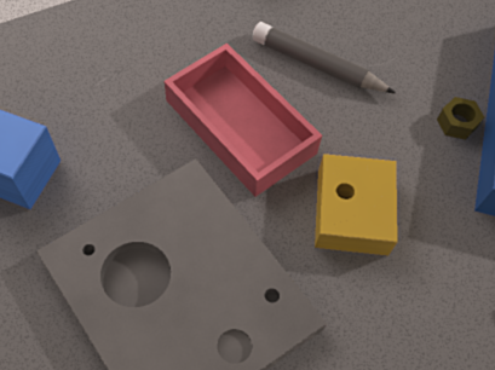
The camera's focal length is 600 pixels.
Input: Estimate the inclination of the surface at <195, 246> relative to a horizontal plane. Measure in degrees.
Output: approximately 0°
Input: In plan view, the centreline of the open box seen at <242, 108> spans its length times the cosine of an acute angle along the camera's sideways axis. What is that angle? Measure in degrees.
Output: approximately 51°
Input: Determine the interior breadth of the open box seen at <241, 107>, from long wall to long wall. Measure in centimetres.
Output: approximately 5 centimeters
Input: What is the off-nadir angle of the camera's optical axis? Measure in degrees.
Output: approximately 30°
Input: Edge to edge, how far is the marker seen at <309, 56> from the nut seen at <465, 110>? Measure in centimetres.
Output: approximately 4 centimeters
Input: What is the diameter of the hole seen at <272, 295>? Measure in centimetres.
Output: approximately 1 centimeter
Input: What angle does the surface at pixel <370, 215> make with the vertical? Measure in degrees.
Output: approximately 90°
